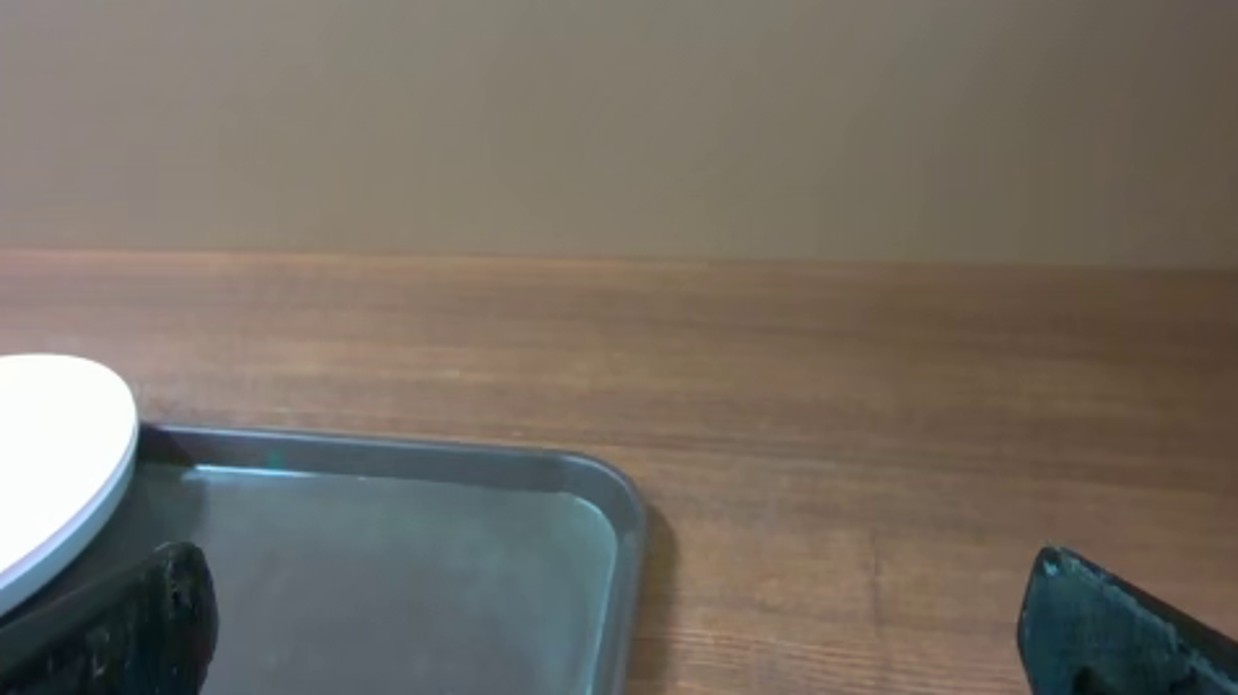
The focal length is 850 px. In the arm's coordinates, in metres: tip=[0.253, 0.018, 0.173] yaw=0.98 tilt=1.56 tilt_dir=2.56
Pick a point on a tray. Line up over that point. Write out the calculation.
Tray: pixel (426, 564)
Where the gripper would land: below the image
Gap right in the image ≈ -0.086 m
Gap up in the image ≈ 0.196 m
Image right, in the arm's axes = (cos(yaw), sin(yaw)) = (cos(0.98), sin(0.98)) = (0.557, 0.830)
Image up, in the arm's axes = (-sin(yaw), cos(yaw)) = (-0.830, 0.557)
Move = gap right × image right + gap up × image up = -0.086 × (0.557, 0.830) + 0.196 × (-0.830, 0.557) = (-0.211, 0.038) m
New position = tip + move = (0.253, 0.018) + (-0.211, 0.038) = (0.042, 0.056) m
Distance to move = √((-0.211)² + 0.038²) = 0.214 m
Lined up already (within 0.02 m)? 0.214 ≥ 0.02, so no
